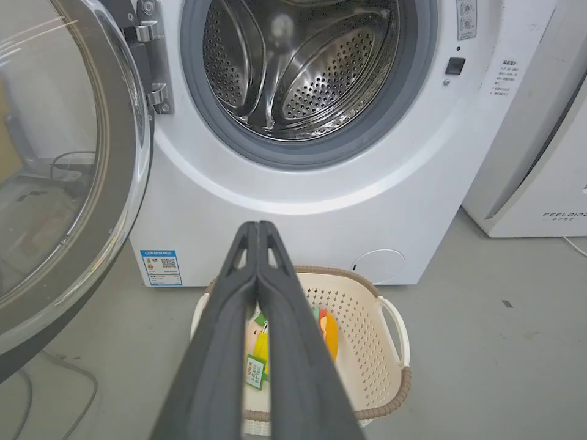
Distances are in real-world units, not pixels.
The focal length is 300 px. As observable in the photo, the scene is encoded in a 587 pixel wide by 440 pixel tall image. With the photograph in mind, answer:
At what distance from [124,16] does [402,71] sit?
363mm

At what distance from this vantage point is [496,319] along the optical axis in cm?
68.5

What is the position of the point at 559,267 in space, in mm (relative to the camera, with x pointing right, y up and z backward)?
(701, -125, -830)

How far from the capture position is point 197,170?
0.475m

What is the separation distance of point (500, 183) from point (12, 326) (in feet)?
3.305

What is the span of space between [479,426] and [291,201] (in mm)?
486

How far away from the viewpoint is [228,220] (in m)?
0.525

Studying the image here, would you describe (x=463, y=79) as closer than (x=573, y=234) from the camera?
Yes

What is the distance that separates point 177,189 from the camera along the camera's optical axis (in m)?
0.474

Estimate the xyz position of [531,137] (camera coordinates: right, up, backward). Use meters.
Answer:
(0.562, 0.195, -0.735)

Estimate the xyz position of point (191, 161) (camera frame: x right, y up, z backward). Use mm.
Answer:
(-166, 94, -465)

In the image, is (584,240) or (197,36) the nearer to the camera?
(197,36)

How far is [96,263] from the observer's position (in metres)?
0.253

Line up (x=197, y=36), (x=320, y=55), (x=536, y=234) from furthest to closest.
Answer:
(x=536, y=234), (x=320, y=55), (x=197, y=36)

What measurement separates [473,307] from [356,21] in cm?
69.6

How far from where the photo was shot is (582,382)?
22.93 inches

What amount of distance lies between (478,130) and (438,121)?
0.194ft

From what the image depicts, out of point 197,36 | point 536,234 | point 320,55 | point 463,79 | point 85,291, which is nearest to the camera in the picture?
point 85,291

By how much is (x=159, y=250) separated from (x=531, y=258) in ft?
3.110

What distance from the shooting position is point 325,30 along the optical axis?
675mm

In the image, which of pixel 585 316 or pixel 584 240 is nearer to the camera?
pixel 585 316

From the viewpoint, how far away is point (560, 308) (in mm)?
721

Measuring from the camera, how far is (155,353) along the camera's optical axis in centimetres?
54.5
